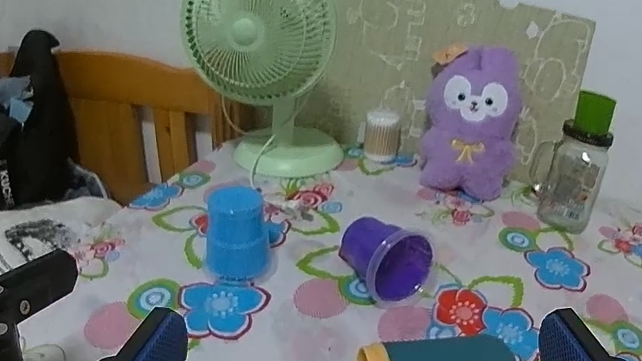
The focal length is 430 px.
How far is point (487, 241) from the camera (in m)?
0.50
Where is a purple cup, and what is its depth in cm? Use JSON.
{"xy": [401, 271], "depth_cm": 40.8}
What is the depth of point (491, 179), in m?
0.59
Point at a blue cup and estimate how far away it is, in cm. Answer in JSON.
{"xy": [236, 243], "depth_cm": 38.0}
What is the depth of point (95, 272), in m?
0.38
